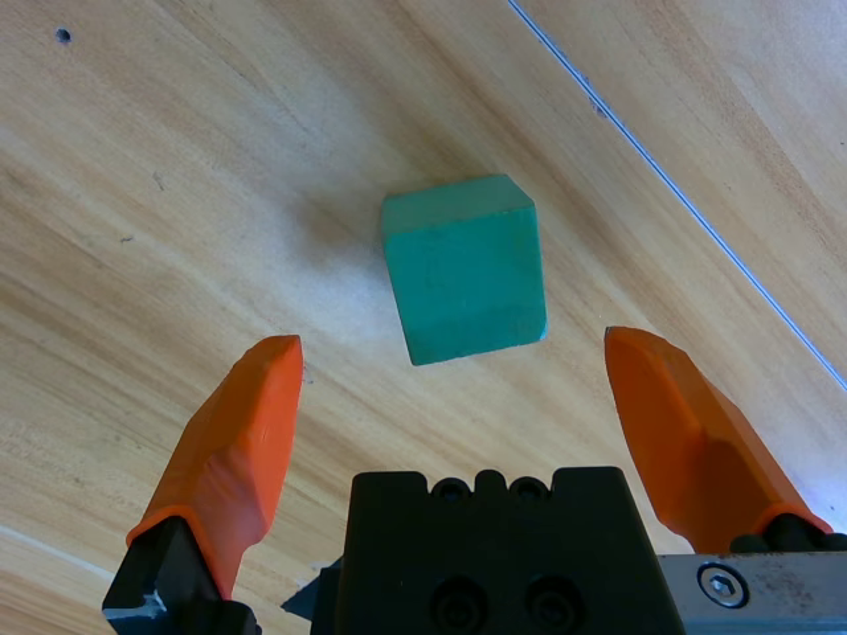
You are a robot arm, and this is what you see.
Prompt: need width of the green cube near (463,269)
Response: 40 mm.

Prompt: How far is the green cube near (463,269) from where the picture was taken?
Response: 138 mm.

